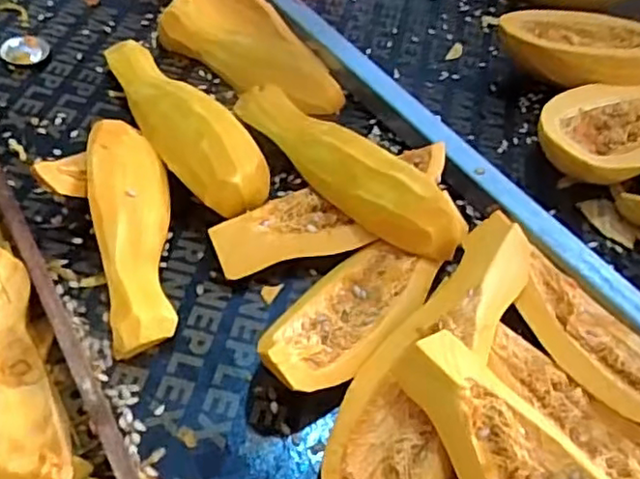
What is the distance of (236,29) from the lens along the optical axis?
91.4 cm

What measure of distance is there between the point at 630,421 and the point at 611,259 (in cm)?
25.2

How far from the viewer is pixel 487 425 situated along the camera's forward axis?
1.807 ft

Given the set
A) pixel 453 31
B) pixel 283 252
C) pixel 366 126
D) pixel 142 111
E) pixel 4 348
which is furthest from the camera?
pixel 453 31

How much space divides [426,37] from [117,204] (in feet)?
2.027

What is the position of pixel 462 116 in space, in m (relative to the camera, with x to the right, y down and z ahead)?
(0.209, -0.181, 0.944)

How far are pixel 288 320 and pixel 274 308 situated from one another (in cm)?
5.3

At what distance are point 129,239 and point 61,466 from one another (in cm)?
24.2

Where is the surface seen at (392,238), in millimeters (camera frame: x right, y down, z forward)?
(81, -2, 715)

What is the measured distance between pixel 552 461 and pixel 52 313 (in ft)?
1.594

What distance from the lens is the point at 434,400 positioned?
22.32 inches

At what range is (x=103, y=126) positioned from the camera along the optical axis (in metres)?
0.749

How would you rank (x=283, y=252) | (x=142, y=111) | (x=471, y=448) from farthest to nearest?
(x=142, y=111), (x=283, y=252), (x=471, y=448)

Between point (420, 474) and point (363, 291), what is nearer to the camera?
point (420, 474)

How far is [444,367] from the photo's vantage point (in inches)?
22.21

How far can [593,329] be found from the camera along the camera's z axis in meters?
0.679

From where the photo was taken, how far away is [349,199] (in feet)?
2.406

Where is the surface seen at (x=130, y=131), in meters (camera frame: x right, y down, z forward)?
(-0.221, -0.126, 0.752)

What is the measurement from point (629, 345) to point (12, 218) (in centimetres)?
67.2

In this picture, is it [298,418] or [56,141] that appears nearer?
[298,418]

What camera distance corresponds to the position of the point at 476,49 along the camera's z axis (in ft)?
3.441

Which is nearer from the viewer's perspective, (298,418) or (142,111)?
(298,418)

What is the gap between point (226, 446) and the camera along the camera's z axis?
0.607 m
